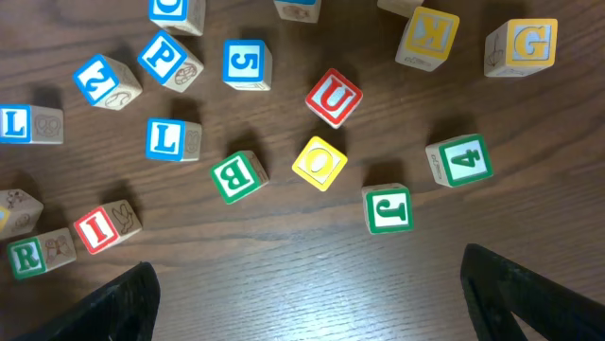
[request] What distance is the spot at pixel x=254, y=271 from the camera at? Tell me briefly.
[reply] Somewhere near 25.8 cm.
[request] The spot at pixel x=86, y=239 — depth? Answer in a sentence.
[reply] That's 24.1 cm.
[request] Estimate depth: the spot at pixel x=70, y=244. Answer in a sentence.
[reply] I'd estimate 27.1 cm.
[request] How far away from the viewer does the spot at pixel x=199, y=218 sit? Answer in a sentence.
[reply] It's 26.1 cm away.
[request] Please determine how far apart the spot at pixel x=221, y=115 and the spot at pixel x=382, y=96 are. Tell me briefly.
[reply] Best guess: 13.1 cm.
